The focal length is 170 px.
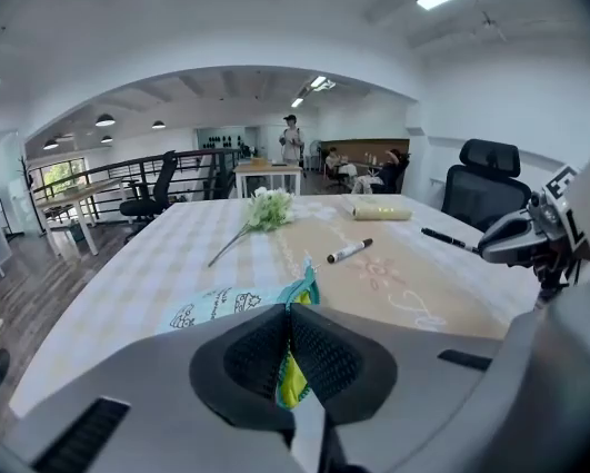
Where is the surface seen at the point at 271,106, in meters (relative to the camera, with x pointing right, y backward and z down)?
(-0.714, -4.516, -4.219)

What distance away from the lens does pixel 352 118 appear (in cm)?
417.8

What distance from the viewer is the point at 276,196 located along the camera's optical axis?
490mm

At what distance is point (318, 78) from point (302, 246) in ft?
16.139

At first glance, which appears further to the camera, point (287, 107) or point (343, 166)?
point (287, 107)

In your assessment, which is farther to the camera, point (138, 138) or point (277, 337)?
point (138, 138)

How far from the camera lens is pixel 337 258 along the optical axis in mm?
339

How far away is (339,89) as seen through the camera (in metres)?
3.936

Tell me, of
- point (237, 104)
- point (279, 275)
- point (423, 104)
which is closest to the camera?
point (279, 275)

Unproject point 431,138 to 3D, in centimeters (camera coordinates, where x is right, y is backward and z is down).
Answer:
(268.1, -245.2, -183.0)

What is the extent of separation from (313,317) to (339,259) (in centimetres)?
26.8

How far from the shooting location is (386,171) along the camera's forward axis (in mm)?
2957

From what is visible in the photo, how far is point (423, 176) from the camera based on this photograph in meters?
2.793

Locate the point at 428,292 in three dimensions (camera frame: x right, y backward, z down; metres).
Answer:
(0.244, -0.261, 0.105)

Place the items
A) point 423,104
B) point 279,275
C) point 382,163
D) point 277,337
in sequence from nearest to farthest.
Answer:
1. point 277,337
2. point 279,275
3. point 423,104
4. point 382,163

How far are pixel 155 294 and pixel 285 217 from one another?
0.365 m

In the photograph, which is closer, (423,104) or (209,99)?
(423,104)

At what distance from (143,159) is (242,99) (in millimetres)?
4046

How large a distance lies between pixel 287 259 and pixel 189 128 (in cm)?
601.4

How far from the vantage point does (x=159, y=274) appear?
265 mm

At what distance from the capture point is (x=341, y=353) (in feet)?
0.214

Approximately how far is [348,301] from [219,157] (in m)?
2.639

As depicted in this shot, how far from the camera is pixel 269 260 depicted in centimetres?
33.4
